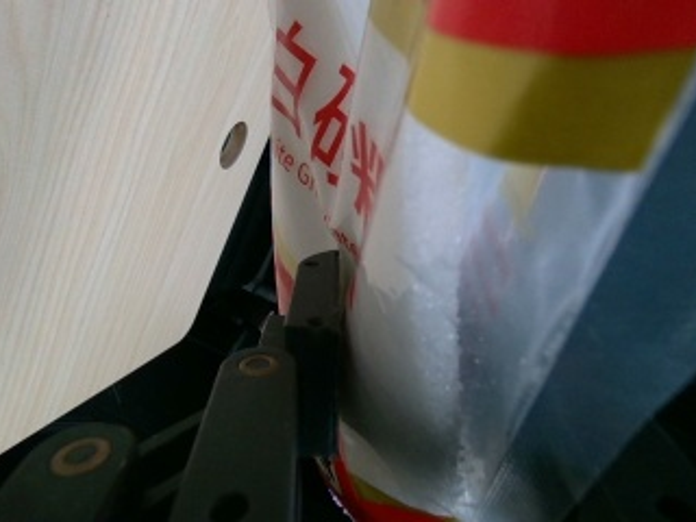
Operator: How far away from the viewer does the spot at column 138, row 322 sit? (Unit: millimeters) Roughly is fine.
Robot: ~440 mm
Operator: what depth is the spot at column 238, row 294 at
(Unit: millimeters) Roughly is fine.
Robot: ~1476 mm
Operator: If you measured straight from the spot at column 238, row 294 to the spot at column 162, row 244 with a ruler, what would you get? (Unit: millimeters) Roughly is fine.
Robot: ~1083 mm
